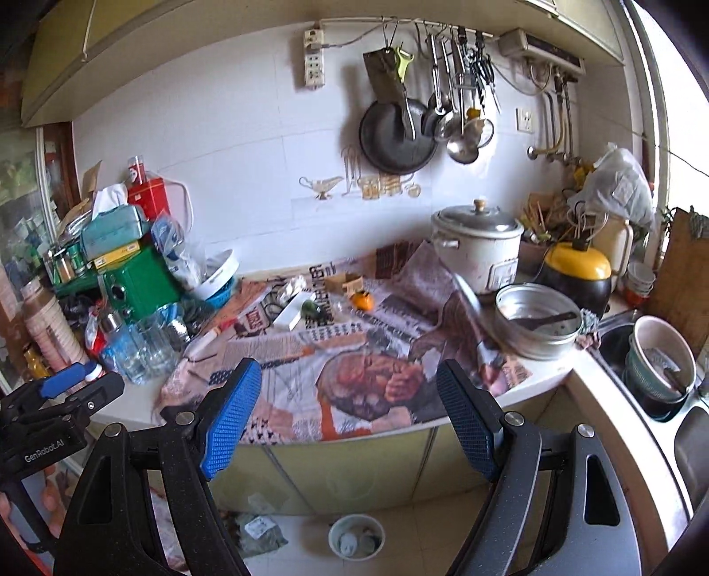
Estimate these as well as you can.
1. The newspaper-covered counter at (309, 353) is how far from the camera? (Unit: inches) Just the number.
22.3
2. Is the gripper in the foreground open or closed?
The gripper in the foreground is open.
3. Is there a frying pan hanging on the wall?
Yes, a dark frying pan is hanging on the wall.
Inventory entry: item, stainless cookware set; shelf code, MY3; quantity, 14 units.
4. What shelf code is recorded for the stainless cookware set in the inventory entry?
The recorded shelf code is MY3.
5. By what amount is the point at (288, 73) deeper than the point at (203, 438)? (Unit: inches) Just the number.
20.1
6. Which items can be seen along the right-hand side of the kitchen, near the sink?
A kettle, metal bowls, a colander and a wooden board.
